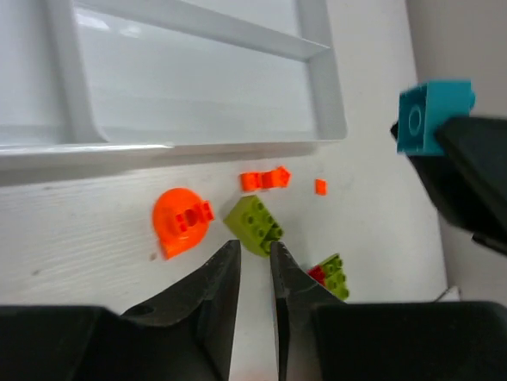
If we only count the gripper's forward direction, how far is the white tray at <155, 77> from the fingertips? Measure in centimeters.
roughly 15.2 cm

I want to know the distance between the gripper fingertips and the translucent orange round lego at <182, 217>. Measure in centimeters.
roughly 11.3 cm

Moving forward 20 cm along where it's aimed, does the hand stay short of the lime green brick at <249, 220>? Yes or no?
no

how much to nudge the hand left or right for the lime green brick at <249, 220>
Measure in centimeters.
left 1.4 cm

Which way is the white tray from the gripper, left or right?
left

